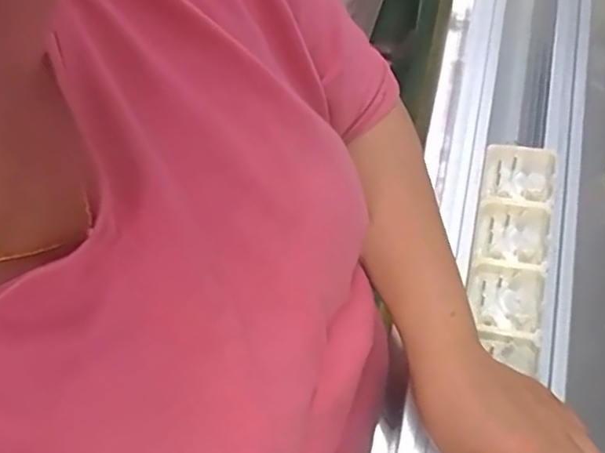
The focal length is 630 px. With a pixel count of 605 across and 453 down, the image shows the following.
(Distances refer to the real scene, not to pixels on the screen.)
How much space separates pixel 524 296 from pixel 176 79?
1.014ft

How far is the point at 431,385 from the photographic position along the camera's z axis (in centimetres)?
36.9

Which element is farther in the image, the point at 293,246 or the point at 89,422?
the point at 293,246

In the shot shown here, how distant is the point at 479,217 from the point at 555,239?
5.6 centimetres

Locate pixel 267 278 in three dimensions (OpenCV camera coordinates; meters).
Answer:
(-0.016, 0.023, 0.281)

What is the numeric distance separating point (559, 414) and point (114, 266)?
0.901 feet

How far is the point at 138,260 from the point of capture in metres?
0.238

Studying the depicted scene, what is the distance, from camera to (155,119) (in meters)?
0.239

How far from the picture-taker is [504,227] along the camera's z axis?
1.525 feet

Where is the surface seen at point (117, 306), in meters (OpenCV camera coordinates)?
(-0.068, 0.030, 0.231)

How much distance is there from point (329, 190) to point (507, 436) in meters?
0.170

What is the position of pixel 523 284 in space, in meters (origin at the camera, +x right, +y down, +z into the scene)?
(0.158, 0.041, 0.446)

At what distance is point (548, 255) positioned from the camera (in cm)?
45.3

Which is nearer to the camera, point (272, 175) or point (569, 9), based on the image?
point (272, 175)

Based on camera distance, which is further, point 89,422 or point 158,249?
point 158,249

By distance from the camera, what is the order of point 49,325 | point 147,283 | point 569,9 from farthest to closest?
1. point 569,9
2. point 147,283
3. point 49,325

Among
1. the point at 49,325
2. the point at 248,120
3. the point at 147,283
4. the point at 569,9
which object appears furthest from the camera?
the point at 569,9

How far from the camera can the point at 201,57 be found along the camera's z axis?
24.6 cm

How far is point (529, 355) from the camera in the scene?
16.84 inches

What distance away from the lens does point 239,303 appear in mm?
269

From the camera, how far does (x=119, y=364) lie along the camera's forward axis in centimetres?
22.9

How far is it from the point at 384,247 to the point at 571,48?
29.6 cm

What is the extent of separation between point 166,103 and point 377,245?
194 millimetres
